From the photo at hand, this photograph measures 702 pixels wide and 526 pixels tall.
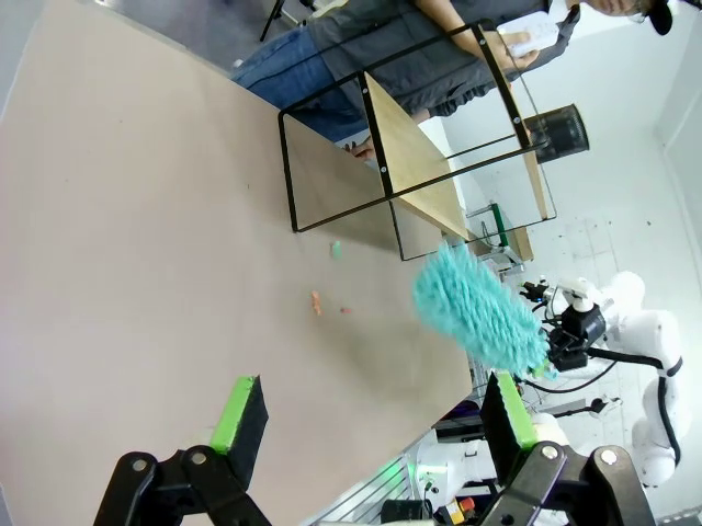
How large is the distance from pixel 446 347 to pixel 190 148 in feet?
2.710

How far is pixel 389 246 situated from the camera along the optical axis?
0.862m

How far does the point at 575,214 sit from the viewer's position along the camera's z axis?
10.667 ft

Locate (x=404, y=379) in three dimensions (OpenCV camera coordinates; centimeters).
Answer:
(10.5, 21.8, 75.7)

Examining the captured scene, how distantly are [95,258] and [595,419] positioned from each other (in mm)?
3862

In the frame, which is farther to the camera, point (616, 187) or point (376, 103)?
point (616, 187)

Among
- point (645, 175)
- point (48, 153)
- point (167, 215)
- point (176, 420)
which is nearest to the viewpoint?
point (48, 153)

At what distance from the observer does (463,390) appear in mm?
1071

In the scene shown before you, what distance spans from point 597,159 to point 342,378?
11.881 feet

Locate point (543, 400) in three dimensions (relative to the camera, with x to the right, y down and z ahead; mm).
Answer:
(1396, 955, 2543)

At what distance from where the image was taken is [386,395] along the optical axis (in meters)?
0.678

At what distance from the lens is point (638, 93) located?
87.31 inches

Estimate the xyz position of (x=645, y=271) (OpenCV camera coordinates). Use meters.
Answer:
(2.605, 0.021, 2.837)

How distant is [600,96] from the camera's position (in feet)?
7.633

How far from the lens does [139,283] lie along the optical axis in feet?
1.086

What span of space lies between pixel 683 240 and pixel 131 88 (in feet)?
12.780

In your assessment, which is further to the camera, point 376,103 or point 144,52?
point 376,103

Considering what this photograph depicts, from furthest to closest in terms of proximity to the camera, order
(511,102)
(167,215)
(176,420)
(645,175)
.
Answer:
(645,175) → (511,102) → (167,215) → (176,420)

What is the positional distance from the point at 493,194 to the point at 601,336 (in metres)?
3.002

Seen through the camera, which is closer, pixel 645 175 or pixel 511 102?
pixel 511 102

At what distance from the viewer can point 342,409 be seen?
0.555 m

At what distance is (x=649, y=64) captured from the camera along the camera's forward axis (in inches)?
73.14

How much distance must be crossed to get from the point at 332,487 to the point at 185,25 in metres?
1.803
